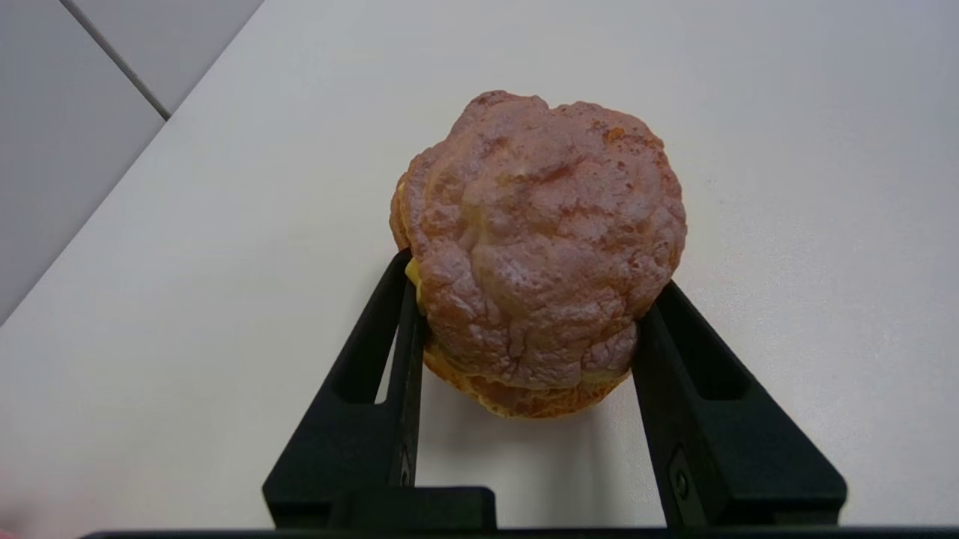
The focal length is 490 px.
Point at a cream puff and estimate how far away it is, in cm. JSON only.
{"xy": [536, 247], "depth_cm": 9.7}
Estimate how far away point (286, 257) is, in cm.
18.5
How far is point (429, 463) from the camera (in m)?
0.139
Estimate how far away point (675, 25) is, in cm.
22.3
